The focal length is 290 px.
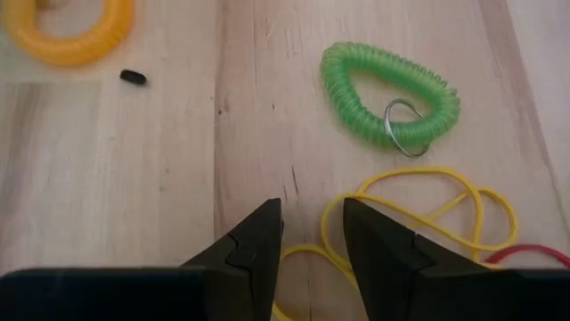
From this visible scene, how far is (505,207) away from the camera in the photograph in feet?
0.364

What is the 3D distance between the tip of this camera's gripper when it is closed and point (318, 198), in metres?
0.006

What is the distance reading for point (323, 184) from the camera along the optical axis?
111mm

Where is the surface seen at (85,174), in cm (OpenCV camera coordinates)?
(-7.6, 0.4, 10.8)

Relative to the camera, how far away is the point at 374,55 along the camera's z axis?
0.118m

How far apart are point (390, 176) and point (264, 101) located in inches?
2.31

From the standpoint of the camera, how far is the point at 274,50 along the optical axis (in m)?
0.124

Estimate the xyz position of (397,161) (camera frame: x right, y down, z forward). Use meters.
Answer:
(0.044, -0.001, 0.114)

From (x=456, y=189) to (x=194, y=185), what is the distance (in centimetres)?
10.1

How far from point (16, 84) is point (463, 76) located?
18.6 centimetres

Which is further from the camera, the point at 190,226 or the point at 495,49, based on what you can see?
the point at 495,49

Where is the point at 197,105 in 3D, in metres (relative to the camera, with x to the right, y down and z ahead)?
(-0.036, -0.023, 0.116)

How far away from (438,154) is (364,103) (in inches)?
1.42

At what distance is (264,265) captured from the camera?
2.92 inches

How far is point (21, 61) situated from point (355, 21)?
0.466 feet

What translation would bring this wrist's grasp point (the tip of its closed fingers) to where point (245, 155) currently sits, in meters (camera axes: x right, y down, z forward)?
(-0.026, -0.022, 0.003)

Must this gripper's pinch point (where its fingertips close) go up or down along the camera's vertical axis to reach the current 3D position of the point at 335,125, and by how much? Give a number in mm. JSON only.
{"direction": "up", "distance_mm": 34}

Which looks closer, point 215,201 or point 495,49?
point 215,201

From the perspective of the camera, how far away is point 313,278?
10.3cm

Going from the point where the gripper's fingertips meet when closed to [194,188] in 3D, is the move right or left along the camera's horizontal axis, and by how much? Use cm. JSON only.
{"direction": "left", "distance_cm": 4.5}

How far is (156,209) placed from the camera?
0.106m

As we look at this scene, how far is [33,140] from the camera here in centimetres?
11.0

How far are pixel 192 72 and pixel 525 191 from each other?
0.143 m

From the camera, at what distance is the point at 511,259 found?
0.107 metres
